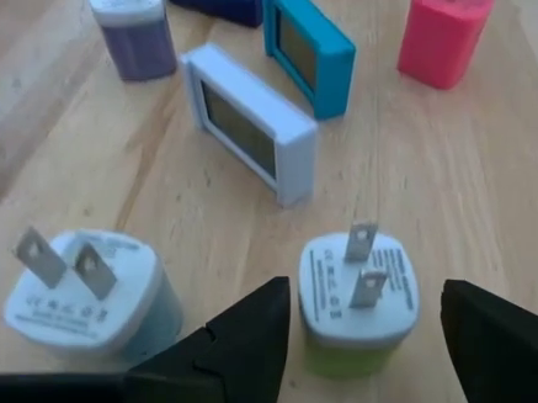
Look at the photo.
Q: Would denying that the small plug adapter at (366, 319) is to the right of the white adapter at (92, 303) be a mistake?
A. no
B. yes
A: B
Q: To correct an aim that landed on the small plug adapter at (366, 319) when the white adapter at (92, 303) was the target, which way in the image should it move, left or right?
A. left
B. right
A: A
